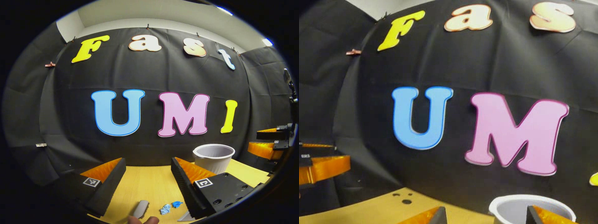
which is nearer, pixel (579, 35) or pixel (472, 25)
Answer:
Pixel (579, 35)
What depth does the camera see pixel (511, 56) at? A rough figure will do.
Answer:
20 inches
Which is closer to where the photo was taken from, pixel (537, 47) or pixel (413, 36)?
Answer:
Pixel (537, 47)
Which one is deeper in the image, pixel (537, 151) or pixel (401, 103)?
Answer:
Pixel (401, 103)
